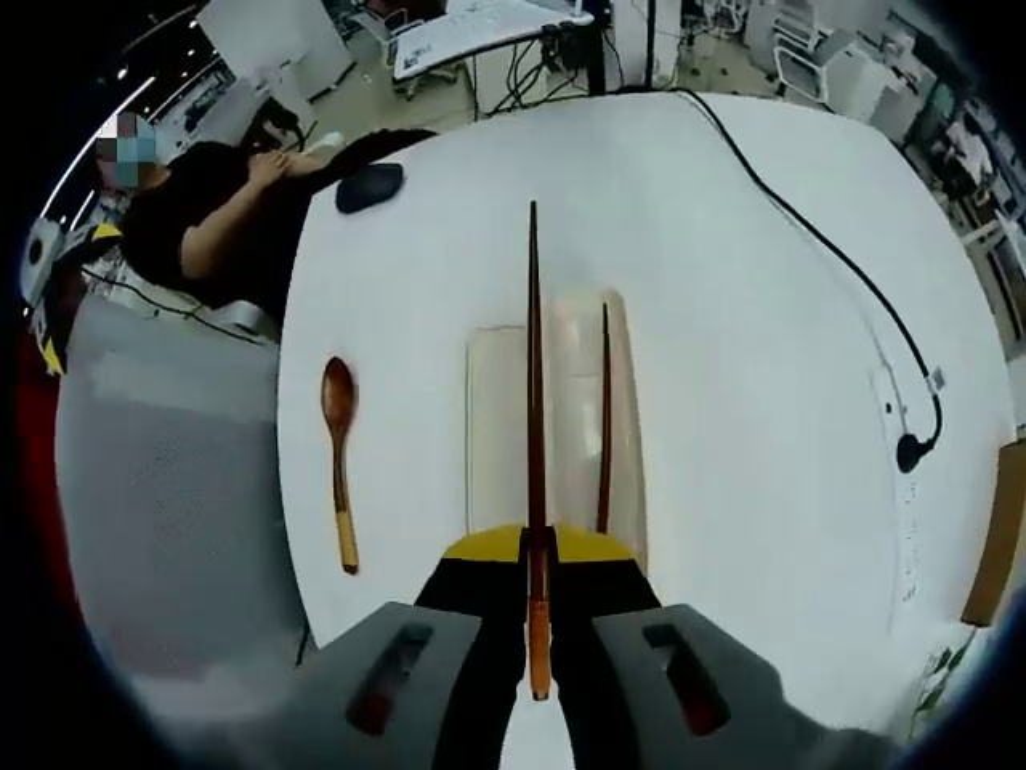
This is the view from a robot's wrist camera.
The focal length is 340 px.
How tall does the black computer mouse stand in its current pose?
0.029 meters
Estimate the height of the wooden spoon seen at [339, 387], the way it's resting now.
0.018 meters
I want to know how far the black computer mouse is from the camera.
0.319 meters
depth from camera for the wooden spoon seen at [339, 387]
0.252 meters
